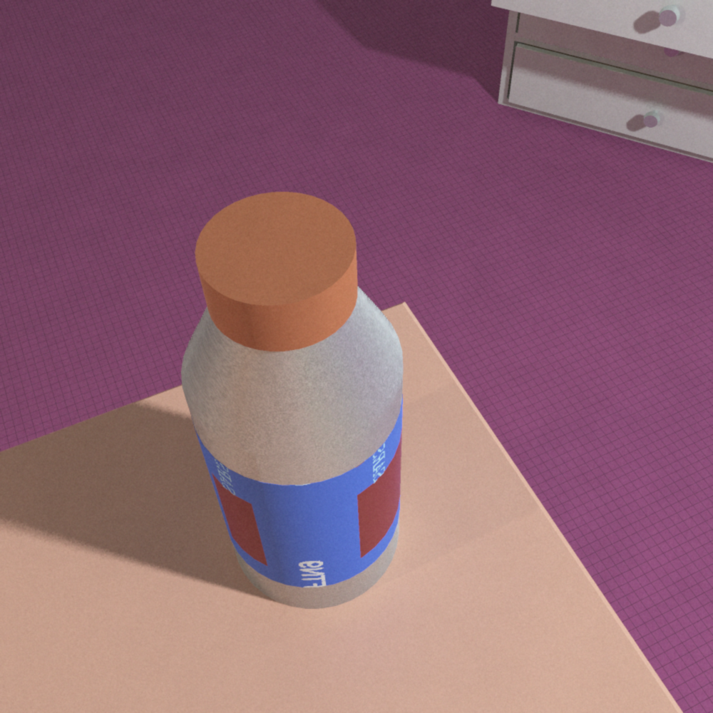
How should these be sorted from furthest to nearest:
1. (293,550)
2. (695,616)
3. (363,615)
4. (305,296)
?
(695,616) → (363,615) → (293,550) → (305,296)

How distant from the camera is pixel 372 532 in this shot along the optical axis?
0.211 meters

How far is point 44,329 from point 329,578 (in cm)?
118.7

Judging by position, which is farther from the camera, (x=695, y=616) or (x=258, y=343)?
(x=695, y=616)

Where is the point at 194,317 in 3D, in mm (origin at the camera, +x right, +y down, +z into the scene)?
(-251, -60, 1308)

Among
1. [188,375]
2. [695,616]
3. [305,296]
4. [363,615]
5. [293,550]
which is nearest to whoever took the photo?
[305,296]

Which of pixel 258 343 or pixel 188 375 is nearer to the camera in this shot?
pixel 258 343

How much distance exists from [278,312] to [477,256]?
1.251 m

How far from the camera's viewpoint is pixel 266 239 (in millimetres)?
158

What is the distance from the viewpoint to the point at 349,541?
8.12 inches

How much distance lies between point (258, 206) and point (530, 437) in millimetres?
1035

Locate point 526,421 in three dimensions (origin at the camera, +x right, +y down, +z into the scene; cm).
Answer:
(23.6, 9.0, 117.3)

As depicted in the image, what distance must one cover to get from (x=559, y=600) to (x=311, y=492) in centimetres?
9.1

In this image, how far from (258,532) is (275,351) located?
62 millimetres

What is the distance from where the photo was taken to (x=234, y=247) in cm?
15.7

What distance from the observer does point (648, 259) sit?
1358mm

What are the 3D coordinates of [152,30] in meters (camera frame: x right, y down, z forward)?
(-0.439, -0.703, 1.819)

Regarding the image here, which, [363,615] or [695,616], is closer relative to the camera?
[363,615]

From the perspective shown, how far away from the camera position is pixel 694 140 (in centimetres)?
147.1

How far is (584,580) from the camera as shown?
0.775 feet

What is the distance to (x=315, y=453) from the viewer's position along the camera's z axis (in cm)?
17.0

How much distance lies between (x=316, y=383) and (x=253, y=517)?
0.158ft

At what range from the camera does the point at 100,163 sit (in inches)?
60.84
